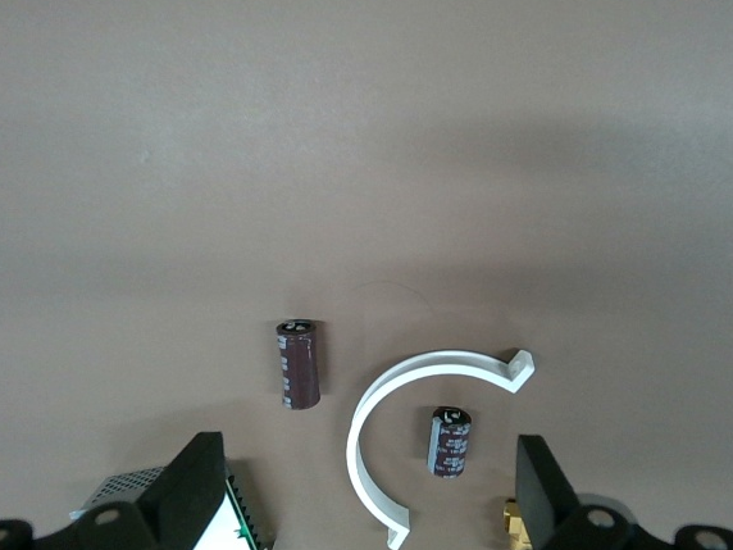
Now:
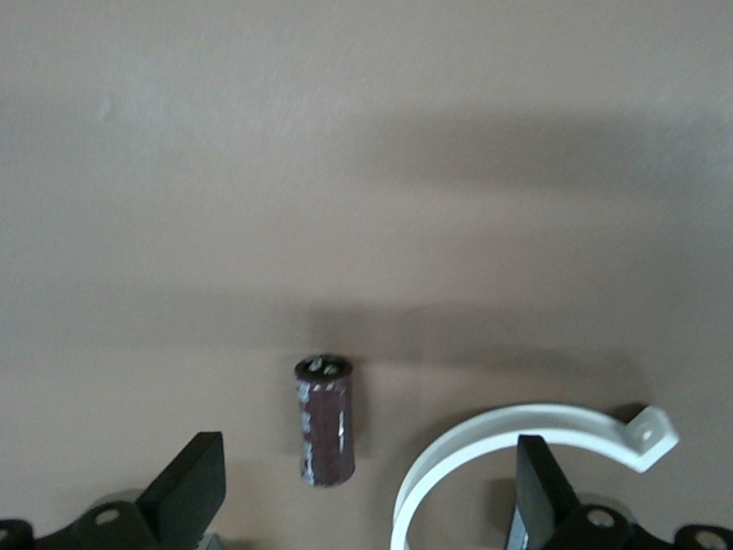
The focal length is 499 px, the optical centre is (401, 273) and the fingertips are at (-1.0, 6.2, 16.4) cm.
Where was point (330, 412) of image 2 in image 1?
[300, 357]
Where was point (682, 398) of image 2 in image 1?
[543, 343]
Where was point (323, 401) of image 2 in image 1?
[296, 350]
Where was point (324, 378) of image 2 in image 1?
[297, 333]
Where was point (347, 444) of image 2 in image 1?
[313, 380]
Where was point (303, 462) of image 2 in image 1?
[283, 394]
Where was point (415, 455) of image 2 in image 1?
[363, 391]
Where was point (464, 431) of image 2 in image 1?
[396, 371]
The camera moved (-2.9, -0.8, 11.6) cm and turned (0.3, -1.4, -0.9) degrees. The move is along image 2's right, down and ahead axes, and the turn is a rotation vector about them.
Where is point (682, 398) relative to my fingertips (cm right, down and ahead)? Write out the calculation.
In image 1: (543, 343)
Lens distortion: small
Corrected for the turn = (543, 343) rotated by (-0.3, 1.4, 0.9) degrees = (555, 349)
Shift in x = 555 − 682 = -127 px
Pixels from centre = 555 − 401 = 154 px
Depth = (focal length × move right − pixels from centre × move ahead) / shift = (499 × (-2.9) − 154 × 11.6) / (-127) = (-1447.1 − 1786.4) / (-127) = -3233.5 / (-127) = 25.5 cm
Right of the camera ≈ 14.5 cm
Down from the camera ≈ 6.5 cm
From the fingertips = (right, down, depth) − fingertips = (14.5, 6.5, 25.5) − (-1.0, 6.2, 16.4) = (15.5, 0.3, 9.1) cm
Would closing now pinch that exact spot? no
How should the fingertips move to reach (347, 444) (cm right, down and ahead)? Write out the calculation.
In image 1: (313, 380)
Lens distortion: small
Corrected for the turn = (313, 380) rotated by (-0.3, 1.4, 0.9) degrees = (324, 381)
Shift in y = 381 − 444 = -63 px
Pixels from centre = 381 − 273 = 108 px
Depth = (focal length × move down − pixels from centre × move ahead) / shift = (499 × (-0.8) − 108 × 11.6) / (-63) = (-399.2 − 1252.8) / (-63) = -1652 / (-63) = 26.2 cm
Right of the camera = (x − centre x) × depth / focal length = (347 − 401) × 26.2 / 499 = -2.8 cm
Down from the camera = (y − centre y) × depth / focal length = (444 − 273) × 26.2 / 499 = 9.0 cm
From the fingertips = (right, down, depth) − fingertips = (-2.8, 9.0, 26.2) − (-1.0, 6.2, 16.4) = (-1.8, 2.8, 9.8) cm
Would closing now pinch that exact spot? no
